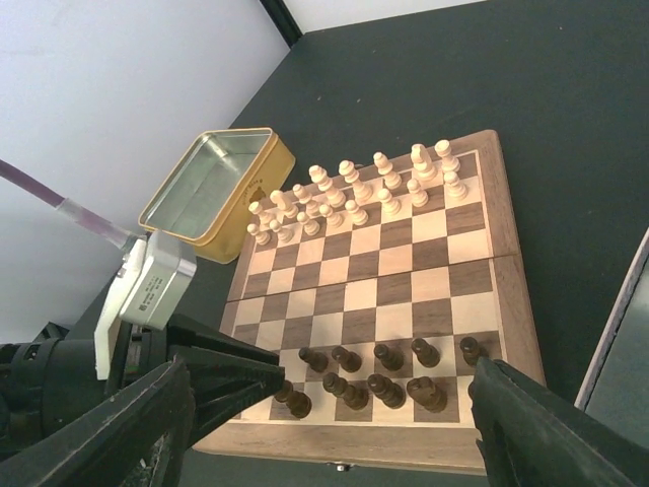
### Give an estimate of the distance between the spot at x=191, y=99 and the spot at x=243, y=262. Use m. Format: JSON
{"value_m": 0.442}

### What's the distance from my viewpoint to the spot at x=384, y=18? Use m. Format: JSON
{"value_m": 0.662}

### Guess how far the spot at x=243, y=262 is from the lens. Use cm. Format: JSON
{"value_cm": 45.2}

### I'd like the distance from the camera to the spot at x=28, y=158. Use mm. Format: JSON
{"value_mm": 594}

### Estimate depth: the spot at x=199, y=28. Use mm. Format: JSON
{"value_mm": 722}

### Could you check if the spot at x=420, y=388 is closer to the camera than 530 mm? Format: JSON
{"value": true}

